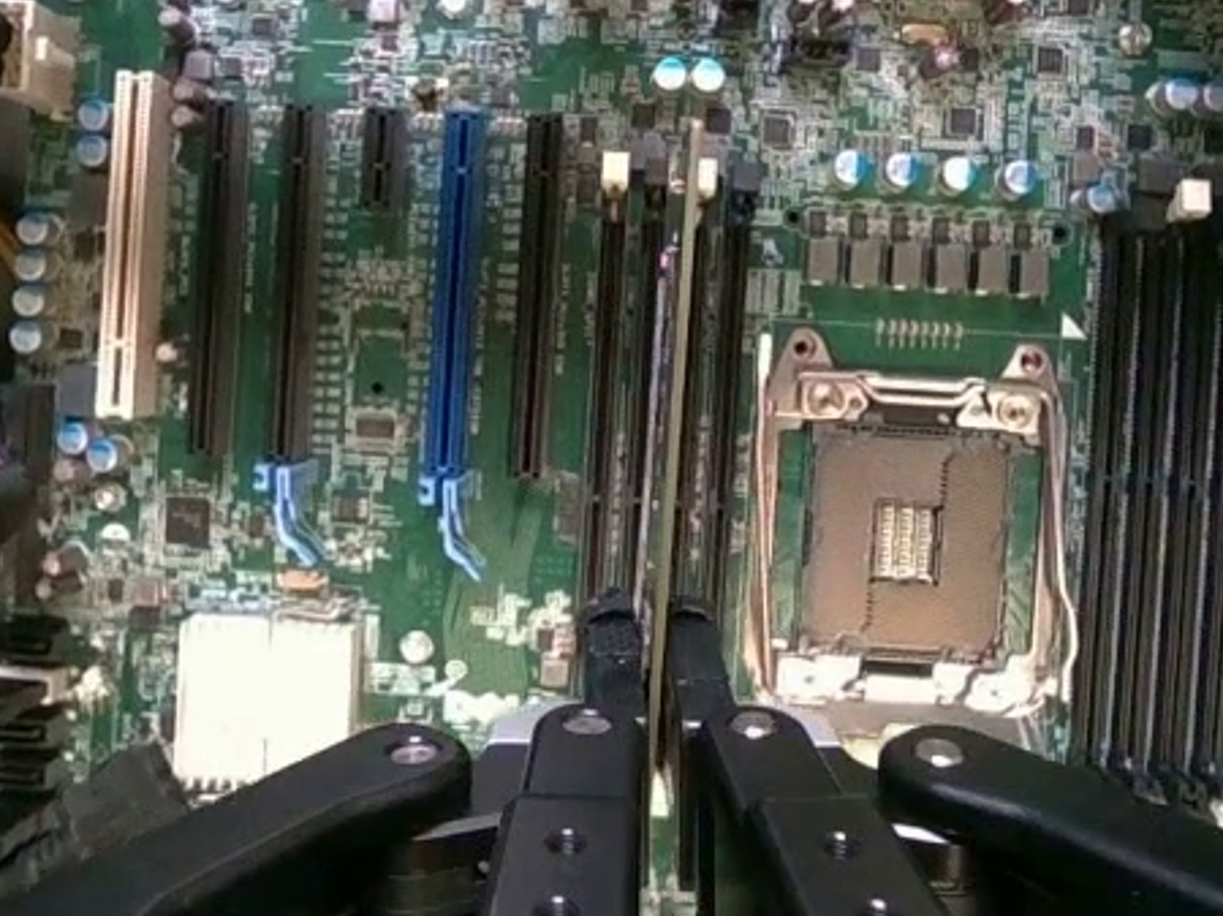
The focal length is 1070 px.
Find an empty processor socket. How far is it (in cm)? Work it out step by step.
Pixel: (890, 520)
Opposite edges: (899, 660), (912, 432)
Span in pixels = √((912 − 899)² + (660 − 432)²) = 228 px
Physical span ≈ 5.7 cm
Distance from the camera = focal length × physical span / span in pixels = 1070 × 5.7 / 228 = 26.8 cm
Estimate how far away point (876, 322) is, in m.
0.266
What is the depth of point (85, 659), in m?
0.276
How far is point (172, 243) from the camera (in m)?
0.274
